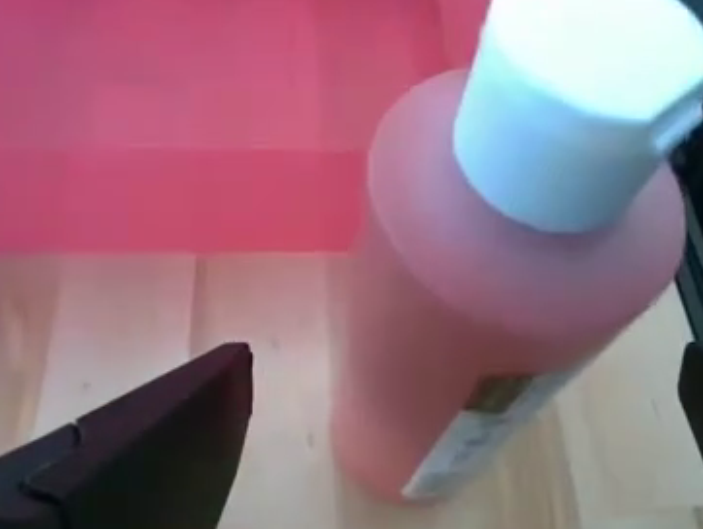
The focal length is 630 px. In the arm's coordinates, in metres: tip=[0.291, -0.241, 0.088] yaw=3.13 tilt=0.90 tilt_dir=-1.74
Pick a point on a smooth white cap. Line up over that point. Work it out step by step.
Smooth white cap: at (591, 78)
Going straight down, the gripper lands at: (471, 366)
Offset right in the picture ~ -0.001 m
Offset up in the picture ~ 0.012 m
Picture right, in the arm's axes = (cos(yaw), sin(yaw)) = (cos(3.13), sin(3.13)) = (-1.000, 0.012)
Picture up, in the arm's axes = (-sin(yaw), cos(yaw)) = (-0.012, -1.000)
Move = offset right * picture right + offset up * picture up = -0.001 * (-1.000, 0.012) + 0.012 * (-0.012, -1.000) = (0.001, -0.012) m
Goal = tip + move = (0.291, -0.241) + (0.001, -0.012) = (0.292, -0.253) m
Length of the move = sqrt(0.001**2 + (-0.012)**2) = 0.012 m
Already lined up (within 0.02 m)? 0.012 < 0.02, so yes
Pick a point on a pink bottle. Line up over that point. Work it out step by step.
Pink bottle: at (521, 242)
Going straight down, the gripper lands at: (471, 366)
Offset right in the picture ~ -0.002 m
Offset up in the picture ~ 0.005 m
Picture right, in the arm's axes = (cos(yaw), sin(yaw)) = (cos(3.13), sin(3.13)) = (-1.000, 0.012)
Picture up, in the arm's axes = (-sin(yaw), cos(yaw)) = (-0.012, -1.000)
Move = offset right * picture right + offset up * picture up = -0.002 * (-1.000, 0.012) + 0.005 * (-0.012, -1.000) = (0.002, -0.005) m
Goal = tip + move = (0.291, -0.241) + (0.002, -0.005) = (0.293, -0.246) m
Length of the move = sqrt(0.002**2 + (-0.005)**2) = 0.005 m
Already lined up (within 0.02 m)? 0.005 < 0.02, so yes
